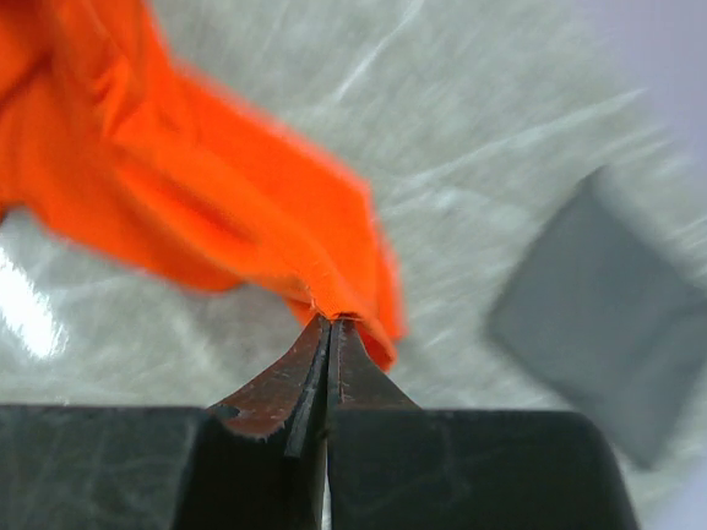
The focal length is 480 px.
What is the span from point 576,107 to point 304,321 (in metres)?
0.354

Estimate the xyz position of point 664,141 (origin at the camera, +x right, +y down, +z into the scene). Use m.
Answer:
(0.334, -0.133, 0.514)

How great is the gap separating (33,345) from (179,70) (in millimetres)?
239

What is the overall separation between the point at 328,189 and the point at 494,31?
250 mm

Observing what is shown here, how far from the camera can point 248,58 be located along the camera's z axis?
414 millimetres

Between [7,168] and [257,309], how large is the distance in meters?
0.211

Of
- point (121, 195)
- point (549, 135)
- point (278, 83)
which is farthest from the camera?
point (549, 135)

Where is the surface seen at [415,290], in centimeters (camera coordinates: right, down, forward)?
(5.4, 2.2, 42.1)

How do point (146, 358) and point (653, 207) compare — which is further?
point (653, 207)

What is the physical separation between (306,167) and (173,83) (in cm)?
12.0

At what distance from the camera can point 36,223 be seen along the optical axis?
1.166 feet

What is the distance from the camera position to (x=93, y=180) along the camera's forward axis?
359 millimetres

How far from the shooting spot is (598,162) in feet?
1.606

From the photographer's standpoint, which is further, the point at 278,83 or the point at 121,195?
the point at 278,83

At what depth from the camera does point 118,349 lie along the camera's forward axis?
0.357 meters

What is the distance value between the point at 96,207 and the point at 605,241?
0.443 m

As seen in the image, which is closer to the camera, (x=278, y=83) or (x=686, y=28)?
(x=278, y=83)

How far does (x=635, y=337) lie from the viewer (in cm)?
44.3

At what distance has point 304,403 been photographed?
8.1 cm

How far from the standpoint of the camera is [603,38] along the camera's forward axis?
513 millimetres

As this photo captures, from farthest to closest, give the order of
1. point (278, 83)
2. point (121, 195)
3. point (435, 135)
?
1. point (435, 135)
2. point (278, 83)
3. point (121, 195)

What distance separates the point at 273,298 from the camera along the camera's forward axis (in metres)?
0.391

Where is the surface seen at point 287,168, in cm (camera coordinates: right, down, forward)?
(-5.4, -7.9, 39.5)
